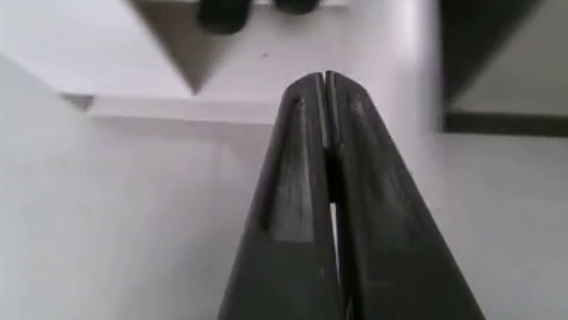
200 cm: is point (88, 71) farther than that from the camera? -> No
